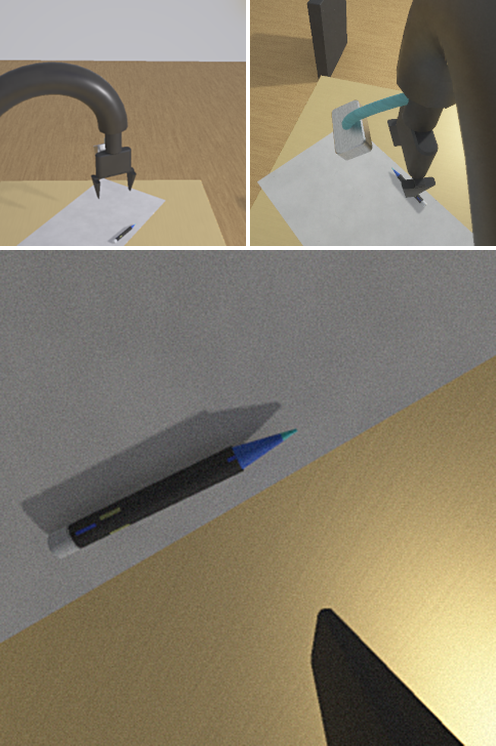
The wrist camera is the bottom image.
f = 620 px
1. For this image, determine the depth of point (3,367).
about 195 mm
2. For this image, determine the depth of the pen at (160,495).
about 214 mm
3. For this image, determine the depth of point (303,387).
about 213 mm
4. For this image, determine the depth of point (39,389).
about 200 mm
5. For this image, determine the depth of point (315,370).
about 211 mm
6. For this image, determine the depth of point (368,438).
about 226 mm
